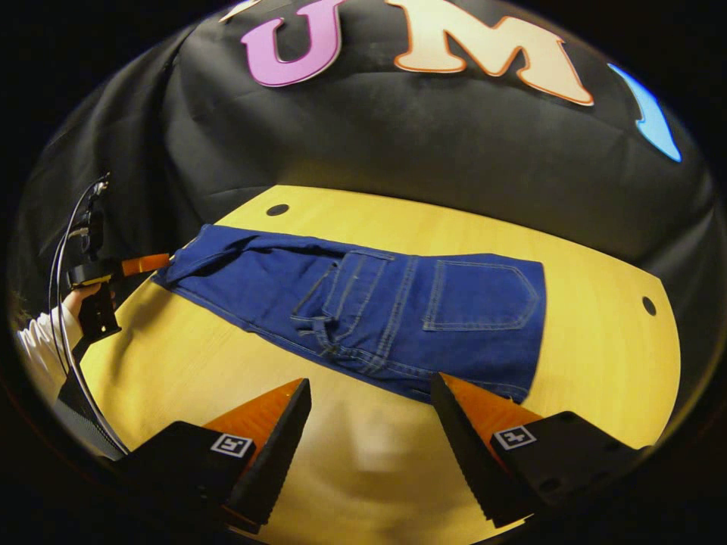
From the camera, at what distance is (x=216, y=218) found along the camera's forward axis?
786 millimetres

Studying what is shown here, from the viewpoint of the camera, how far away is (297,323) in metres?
0.240

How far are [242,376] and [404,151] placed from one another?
20.03 inches

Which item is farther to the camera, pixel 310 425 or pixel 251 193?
pixel 251 193

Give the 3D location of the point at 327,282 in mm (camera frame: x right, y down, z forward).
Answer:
(-46, 15, 310)

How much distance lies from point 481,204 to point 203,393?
599 millimetres

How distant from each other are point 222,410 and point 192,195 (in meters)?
0.867

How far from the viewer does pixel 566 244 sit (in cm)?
37.3

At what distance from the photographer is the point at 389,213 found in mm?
484

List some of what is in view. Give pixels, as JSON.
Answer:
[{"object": "white sleeve", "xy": [42, 344]}, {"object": "yellow table", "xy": [597, 356]}]

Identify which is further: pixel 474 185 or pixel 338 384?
pixel 474 185

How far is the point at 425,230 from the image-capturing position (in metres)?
0.432

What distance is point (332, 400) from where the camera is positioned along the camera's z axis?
0.217 meters

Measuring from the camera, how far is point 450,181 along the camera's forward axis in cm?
43.8

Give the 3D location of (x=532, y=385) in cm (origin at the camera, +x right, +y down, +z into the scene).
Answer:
(18.9, 14.4, 19.5)

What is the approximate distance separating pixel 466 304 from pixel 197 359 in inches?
13.67

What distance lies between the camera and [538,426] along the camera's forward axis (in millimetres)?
60

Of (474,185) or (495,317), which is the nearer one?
(495,317)
